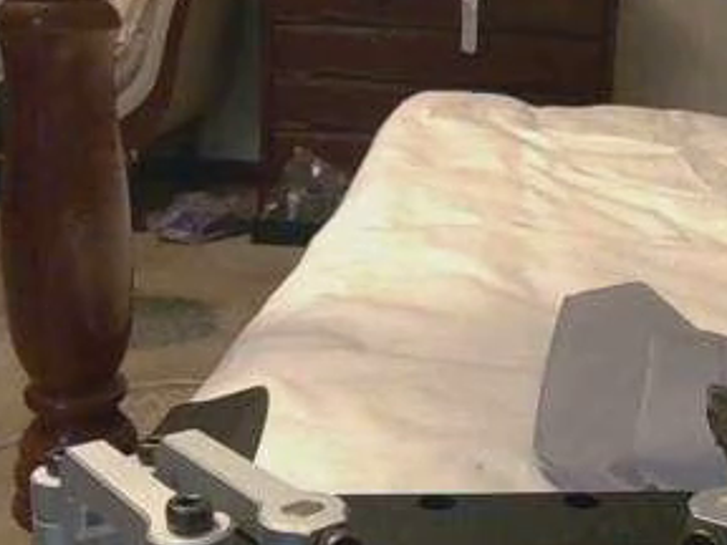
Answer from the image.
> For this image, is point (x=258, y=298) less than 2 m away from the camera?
no
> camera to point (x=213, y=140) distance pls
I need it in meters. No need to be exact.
Close to 3.8 m.
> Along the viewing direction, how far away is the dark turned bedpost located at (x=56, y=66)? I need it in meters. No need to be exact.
I'd estimate 0.7 m.
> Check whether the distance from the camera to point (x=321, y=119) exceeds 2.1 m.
yes
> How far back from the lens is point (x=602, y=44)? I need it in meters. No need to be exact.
It's 3.1 m away.
